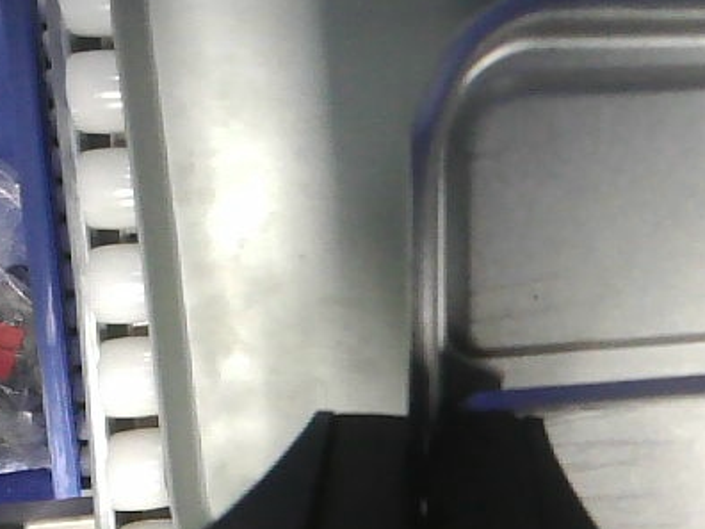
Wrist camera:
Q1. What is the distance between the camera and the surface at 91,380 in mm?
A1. 326 mm

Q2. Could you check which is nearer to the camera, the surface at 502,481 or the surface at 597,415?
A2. the surface at 502,481

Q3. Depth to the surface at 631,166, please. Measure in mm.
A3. 119 mm

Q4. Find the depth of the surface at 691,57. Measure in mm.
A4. 114 mm

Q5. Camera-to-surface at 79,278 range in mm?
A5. 337 mm

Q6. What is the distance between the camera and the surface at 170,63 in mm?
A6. 323 mm

